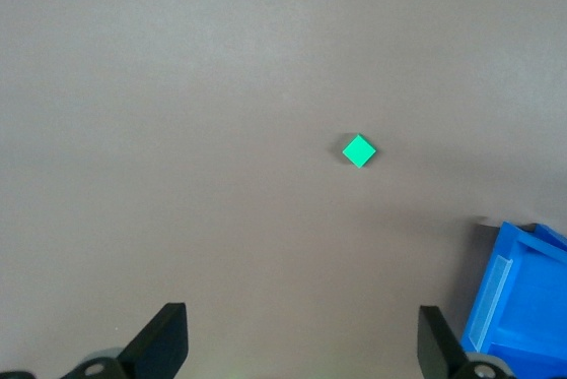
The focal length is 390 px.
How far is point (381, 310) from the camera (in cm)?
65.2
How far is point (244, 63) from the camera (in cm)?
57.7
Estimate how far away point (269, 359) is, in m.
0.684
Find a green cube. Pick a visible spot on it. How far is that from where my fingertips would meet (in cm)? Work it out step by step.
Where the fingertips would meet: pixel (303, 331), depth ≈ 16.4 cm
Green cube: pixel (359, 149), depth ≈ 57.0 cm
Forward = object depth − fingertip depth = 57.0 − 16.4 = 40.6 cm
Right of the fingertips ≈ 5.6 cm
Down from the fingertips ≈ -10.9 cm
Total distance = √(forward² + right² + down²) = √(40.6² + 5.6² + (-10.9)²) = 42.4 cm
